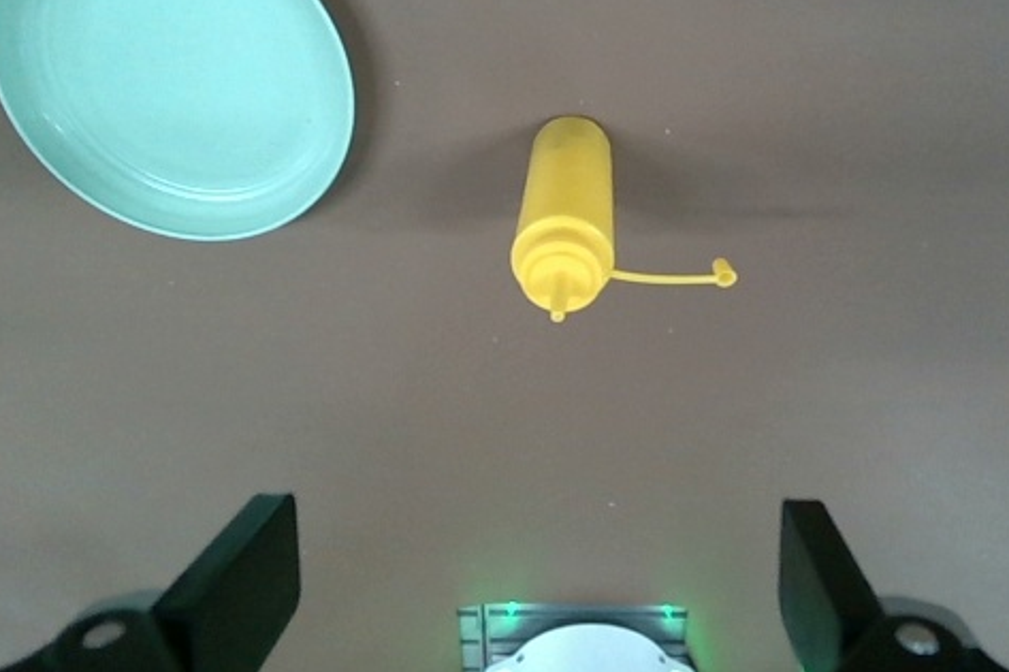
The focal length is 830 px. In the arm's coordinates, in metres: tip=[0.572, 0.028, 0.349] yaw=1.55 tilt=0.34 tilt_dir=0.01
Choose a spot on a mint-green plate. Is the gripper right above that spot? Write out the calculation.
Mint-green plate: at (171, 69)
Spot straight below the gripper: (567, 56)
Gap right in the picture ≈ -0.228 m
Gap up in the picture ≈ -0.004 m
Picture right, in the arm's axes = (cos(yaw), sin(yaw)) = (cos(1.55), sin(1.55)) = (0.021, 1.000)
Picture up, in the arm's axes = (-sin(yaw), cos(yaw)) = (-1.000, 0.021)
Move = gap right × picture right + gap up × picture up = -0.228 × (0.021, 1.000) + (-0.004) × (-1.000, 0.021) = (-0.001, -0.228) m
Target = tip + move = (0.572, 0.028) + (-0.001, -0.228) = (0.571, -0.200) m
Distance to move = √((-0.001)² + (-0.228)²) = 0.228 m
Lined up (within 0.02 m)? 0.228 ≥ 0.02, so no
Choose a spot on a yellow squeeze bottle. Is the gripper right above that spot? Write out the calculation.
Yellow squeeze bottle: at (564, 240)
Spot straight below the gripper: (567, 56)
Gap right in the picture ≈ 0.000 m
Gap up in the picture ≈ -0.044 m
Picture right, in the arm's axes = (cos(yaw), sin(yaw)) = (cos(1.55), sin(1.55)) = (0.021, 1.000)
Picture up, in the arm's axes = (-sin(yaw), cos(yaw)) = (-1.000, 0.021)
Move = gap right × picture right + gap up × picture up = 0.000 × (0.021, 1.000) + (-0.044) × (-1.000, 0.021) = (0.044, -0.001) m
Target = tip + move = (0.572, 0.028) + (0.044, -0.001) = (0.616, 0.027) m
Distance to move = √(0.044² + (-0.001)²) = 0.044 m
Lined up (within 0.02 m)? 0.044 ≥ 0.02, so no
